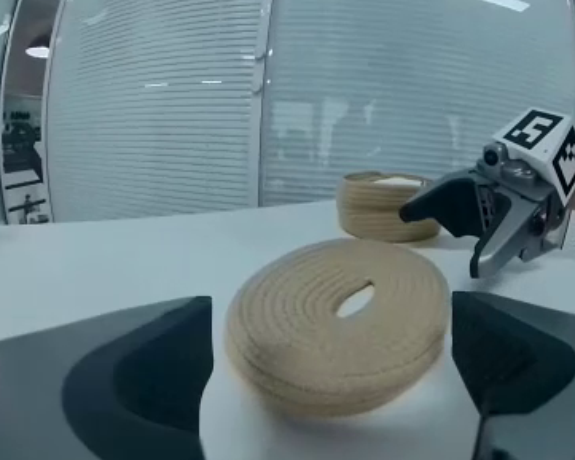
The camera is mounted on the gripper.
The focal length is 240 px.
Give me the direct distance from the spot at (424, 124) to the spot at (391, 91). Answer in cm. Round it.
roughly 13 cm

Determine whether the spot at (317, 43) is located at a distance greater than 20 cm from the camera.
yes

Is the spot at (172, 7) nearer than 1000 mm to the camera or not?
yes

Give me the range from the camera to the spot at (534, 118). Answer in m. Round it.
roughly 0.15 m

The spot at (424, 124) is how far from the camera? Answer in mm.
roughly 536 mm

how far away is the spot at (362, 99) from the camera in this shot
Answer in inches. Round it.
roughly 22 in

